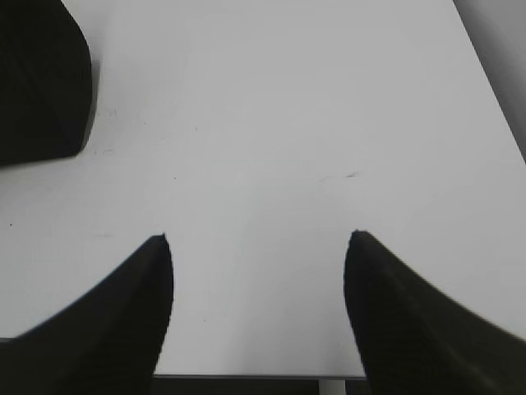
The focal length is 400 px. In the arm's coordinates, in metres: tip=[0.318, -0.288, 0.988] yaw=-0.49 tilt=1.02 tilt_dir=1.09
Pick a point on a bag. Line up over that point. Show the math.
Bag: pixel (40, 82)
Where the gripper would land: (263, 381)
Gap right in the picture: about -0.190 m
Gap up in the picture: about 0.229 m
Picture right, in the arm's axes = (cos(yaw), sin(yaw)) = (cos(-0.49), sin(-0.49)) = (0.882, -0.471)
Picture up, in the arm's axes = (-sin(yaw), cos(yaw)) = (0.471, 0.882)
Move = gap right * picture right + gap up * picture up = -0.190 * (0.882, -0.471) + 0.229 * (0.471, 0.882) = (-0.060, 0.291) m
Target = tip + move = (0.318, -0.288) + (-0.060, 0.291) = (0.258, 0.003) m
Distance to move = sqrt((-0.060)^2 + 0.291^2) = 0.297 m
Lined up before the move (within 0.02 m)? 0.297 >= 0.02, so no
